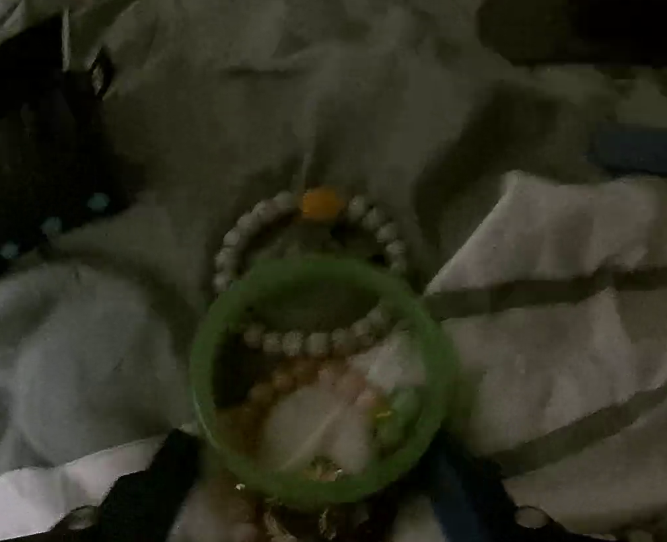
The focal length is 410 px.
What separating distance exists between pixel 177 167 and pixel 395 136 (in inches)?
3.57

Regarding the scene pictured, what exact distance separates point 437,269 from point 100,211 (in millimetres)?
130

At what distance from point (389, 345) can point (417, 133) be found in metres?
0.08

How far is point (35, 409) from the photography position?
107 mm

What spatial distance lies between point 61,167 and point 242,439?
0.11 metres

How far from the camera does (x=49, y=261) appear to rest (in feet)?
0.42

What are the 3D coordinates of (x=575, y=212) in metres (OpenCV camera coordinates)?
(0.086, -0.024, 0.126)

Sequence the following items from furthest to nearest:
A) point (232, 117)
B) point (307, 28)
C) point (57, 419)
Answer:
point (307, 28) > point (232, 117) > point (57, 419)

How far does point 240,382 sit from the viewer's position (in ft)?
0.39

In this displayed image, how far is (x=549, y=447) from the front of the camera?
10.4 centimetres

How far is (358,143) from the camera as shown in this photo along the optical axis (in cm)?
15.3

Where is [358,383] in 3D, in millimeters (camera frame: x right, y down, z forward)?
(8, 34, 121)

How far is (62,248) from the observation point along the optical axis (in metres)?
0.13

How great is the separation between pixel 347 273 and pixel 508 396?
64 millimetres

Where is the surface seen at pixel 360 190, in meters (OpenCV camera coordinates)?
(0.010, -0.031, 0.153)

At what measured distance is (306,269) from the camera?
0.417ft

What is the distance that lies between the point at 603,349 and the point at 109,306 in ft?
0.56

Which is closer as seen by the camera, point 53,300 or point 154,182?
point 53,300

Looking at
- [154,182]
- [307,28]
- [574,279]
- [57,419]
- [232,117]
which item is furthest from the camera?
[307,28]

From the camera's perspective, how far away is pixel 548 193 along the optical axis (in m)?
0.13

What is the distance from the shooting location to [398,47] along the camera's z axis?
19.7 centimetres

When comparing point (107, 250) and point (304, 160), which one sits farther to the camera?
point (304, 160)

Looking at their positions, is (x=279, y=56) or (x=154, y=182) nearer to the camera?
(x=154, y=182)
